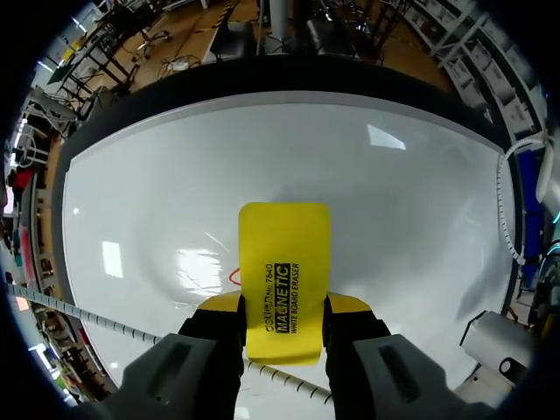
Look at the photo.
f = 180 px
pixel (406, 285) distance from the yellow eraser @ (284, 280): 13.1 cm
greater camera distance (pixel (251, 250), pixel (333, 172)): pixel (333, 172)
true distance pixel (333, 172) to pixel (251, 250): 9.3 cm
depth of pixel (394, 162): 14.3 cm
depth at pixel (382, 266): 13.9 cm
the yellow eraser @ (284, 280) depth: 8.7 cm
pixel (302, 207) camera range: 9.0 cm
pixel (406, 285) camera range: 13.8 cm
